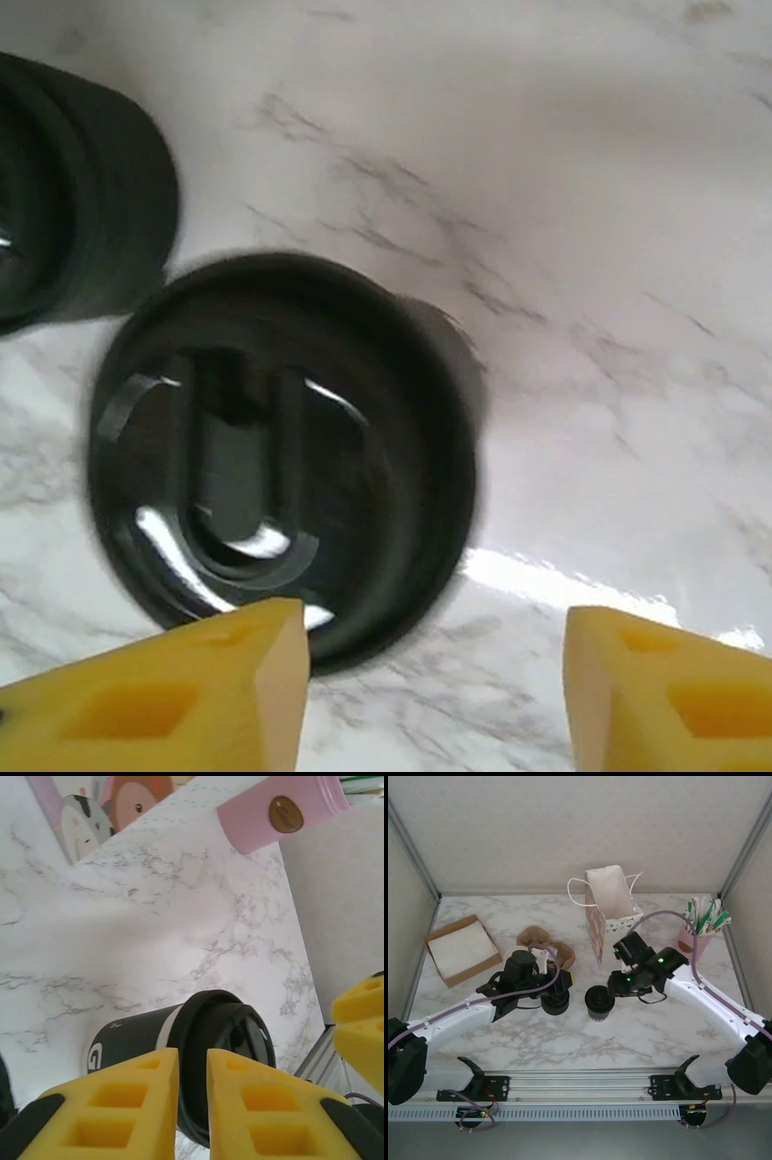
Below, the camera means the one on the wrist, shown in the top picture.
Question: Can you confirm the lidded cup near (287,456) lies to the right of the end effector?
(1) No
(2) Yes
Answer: 1

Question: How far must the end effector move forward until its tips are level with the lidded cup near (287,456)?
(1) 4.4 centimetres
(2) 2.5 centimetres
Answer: 1

